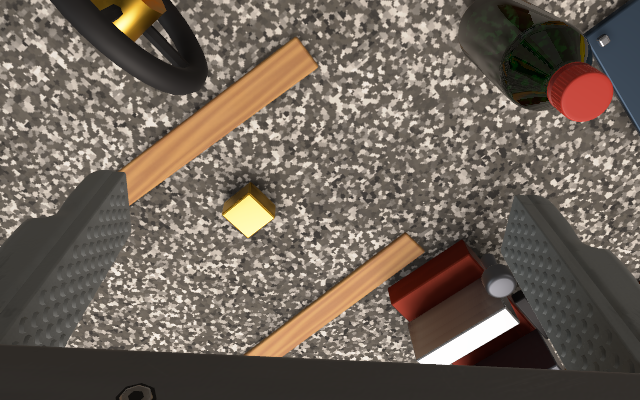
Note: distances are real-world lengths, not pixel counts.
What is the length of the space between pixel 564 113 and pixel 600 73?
0.026m

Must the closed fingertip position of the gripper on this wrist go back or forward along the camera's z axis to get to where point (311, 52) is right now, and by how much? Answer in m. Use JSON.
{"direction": "forward", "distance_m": 0.273}

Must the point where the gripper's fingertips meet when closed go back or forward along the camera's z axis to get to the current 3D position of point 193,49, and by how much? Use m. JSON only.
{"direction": "forward", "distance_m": 0.194}

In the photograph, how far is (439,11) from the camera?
42.5 centimetres

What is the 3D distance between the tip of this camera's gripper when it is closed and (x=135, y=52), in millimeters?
170

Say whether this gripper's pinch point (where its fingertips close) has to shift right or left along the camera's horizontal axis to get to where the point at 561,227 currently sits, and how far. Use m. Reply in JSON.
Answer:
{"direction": "right", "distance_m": 0.062}

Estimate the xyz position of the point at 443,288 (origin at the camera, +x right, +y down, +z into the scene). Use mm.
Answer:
(117, 84, 526)

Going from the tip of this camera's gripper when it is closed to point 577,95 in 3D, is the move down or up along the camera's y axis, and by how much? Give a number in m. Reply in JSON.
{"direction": "up", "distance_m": 0.059}

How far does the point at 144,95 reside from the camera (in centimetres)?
44.9

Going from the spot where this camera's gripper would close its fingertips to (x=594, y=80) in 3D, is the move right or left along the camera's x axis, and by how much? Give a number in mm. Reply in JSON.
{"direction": "right", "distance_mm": 142}

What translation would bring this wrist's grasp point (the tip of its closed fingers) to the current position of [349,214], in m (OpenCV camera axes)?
(0.027, 0.010, 0.348)

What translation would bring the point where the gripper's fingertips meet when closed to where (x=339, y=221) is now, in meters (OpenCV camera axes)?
(0.018, 0.016, 0.352)

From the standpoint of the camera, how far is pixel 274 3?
0.418m

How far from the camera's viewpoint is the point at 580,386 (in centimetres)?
7.5

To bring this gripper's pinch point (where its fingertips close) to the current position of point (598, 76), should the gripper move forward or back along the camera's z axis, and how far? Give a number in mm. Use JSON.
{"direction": "forward", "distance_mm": 124}

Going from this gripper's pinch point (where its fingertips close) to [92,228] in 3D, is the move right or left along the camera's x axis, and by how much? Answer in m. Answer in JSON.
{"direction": "left", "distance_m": 0.054}

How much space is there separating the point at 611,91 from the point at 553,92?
1.11 inches

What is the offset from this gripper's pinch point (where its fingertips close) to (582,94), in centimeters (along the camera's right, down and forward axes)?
(13.8, -5.9, 12.8)

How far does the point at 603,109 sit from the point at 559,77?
2.9cm

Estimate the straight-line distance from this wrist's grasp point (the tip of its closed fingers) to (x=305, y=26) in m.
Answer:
0.297
